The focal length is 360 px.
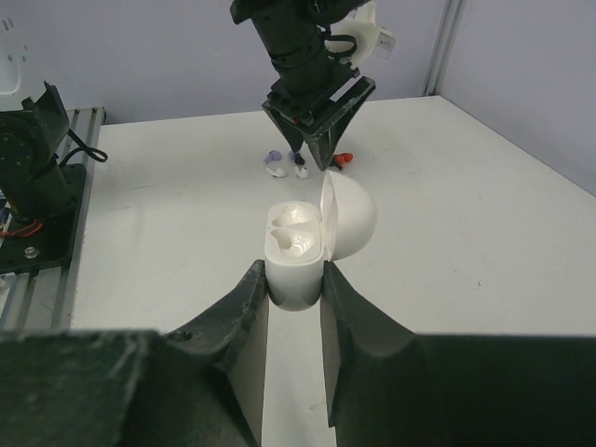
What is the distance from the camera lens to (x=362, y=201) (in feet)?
0.41

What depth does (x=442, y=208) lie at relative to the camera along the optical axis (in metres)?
0.49

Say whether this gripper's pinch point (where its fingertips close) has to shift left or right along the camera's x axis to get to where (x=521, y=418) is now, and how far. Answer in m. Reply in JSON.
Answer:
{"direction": "right", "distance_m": 0.020}

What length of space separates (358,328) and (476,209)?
47.5 centimetres

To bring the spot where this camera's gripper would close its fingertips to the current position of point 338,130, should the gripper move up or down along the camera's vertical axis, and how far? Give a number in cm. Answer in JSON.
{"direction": "up", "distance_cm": 13.1}

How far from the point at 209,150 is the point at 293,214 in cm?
46.9

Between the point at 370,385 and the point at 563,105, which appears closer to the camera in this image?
the point at 370,385

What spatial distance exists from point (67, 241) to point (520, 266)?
516 millimetres

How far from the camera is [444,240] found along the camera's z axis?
0.45 metres

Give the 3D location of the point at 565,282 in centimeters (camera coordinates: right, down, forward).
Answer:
(29.9, 6.4, 40.3)

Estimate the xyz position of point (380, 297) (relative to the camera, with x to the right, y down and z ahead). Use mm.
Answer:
(83, 74, 373)

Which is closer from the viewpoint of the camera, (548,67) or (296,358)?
(296,358)

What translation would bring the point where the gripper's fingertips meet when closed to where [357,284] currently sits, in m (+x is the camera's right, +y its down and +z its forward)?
(0.063, 0.044, 0.235)

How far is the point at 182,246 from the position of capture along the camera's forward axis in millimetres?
413

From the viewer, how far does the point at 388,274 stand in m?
0.40

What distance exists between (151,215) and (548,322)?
45.7cm

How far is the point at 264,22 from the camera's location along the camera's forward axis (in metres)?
0.33

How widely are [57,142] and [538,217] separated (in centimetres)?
60.6

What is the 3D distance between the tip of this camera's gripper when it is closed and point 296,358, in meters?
0.20

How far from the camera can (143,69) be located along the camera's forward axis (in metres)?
0.66

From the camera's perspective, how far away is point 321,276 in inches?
5.04

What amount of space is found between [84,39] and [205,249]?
1.524ft

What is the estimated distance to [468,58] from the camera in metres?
0.75

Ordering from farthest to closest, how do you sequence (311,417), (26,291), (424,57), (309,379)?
(424,57), (26,291), (309,379), (311,417)

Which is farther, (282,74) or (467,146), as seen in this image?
(467,146)

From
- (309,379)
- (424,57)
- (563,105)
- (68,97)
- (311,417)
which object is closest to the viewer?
(311,417)

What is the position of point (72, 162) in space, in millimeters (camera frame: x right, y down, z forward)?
(-335, -94, 530)
